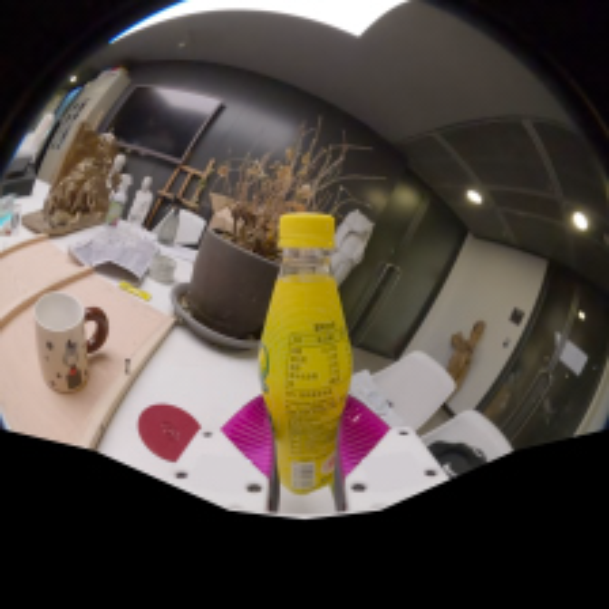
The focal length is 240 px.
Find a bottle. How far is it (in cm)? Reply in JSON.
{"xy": [308, 354], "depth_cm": 10.4}
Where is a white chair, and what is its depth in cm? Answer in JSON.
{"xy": [414, 387], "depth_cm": 106.3}
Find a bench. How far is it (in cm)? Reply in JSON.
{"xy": [164, 368], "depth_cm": 32.8}
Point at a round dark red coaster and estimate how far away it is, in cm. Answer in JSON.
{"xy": [169, 428], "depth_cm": 23.3}
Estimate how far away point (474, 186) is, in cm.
210.1
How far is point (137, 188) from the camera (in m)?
1.953
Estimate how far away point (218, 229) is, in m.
0.536
